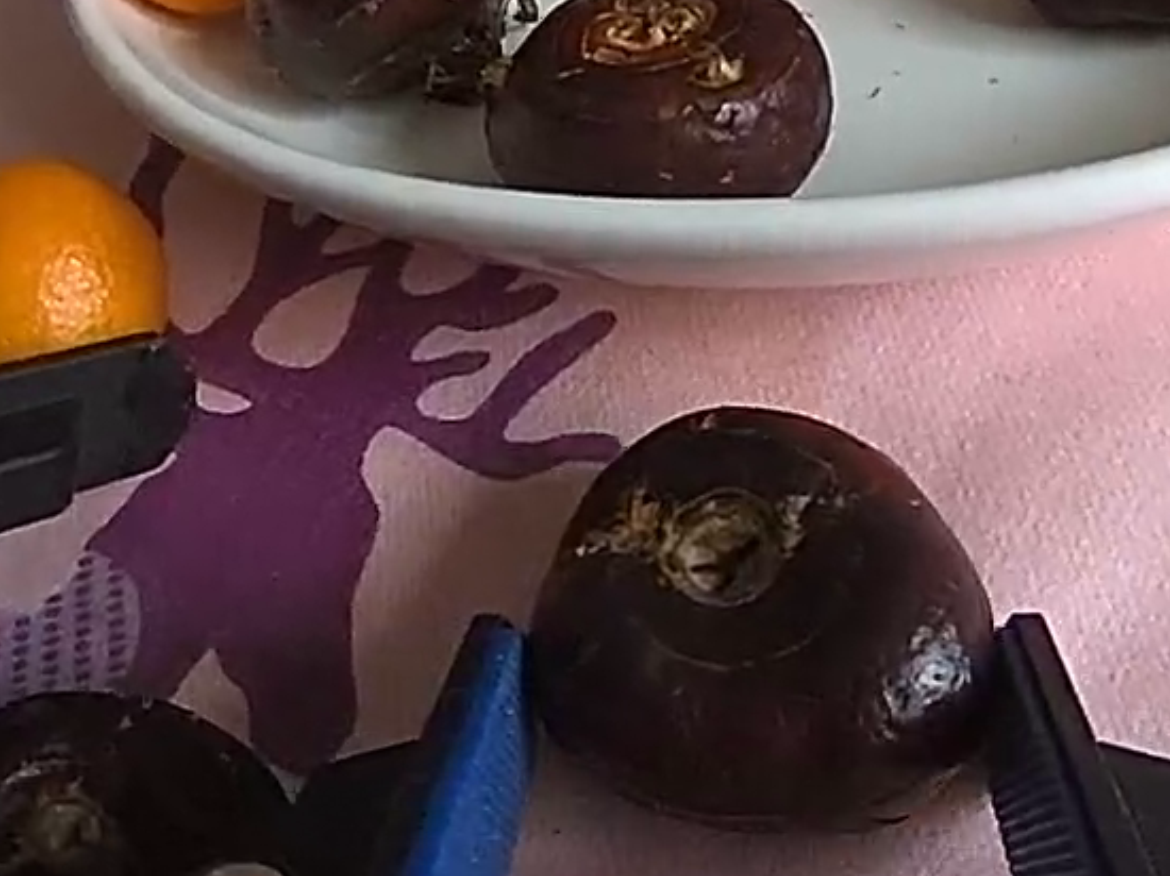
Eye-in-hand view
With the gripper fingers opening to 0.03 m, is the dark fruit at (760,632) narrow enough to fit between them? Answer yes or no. No
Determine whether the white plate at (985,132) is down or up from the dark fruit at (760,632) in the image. Up
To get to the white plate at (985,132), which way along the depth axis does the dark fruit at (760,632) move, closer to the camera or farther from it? Farther
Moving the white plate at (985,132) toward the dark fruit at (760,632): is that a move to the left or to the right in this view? Left
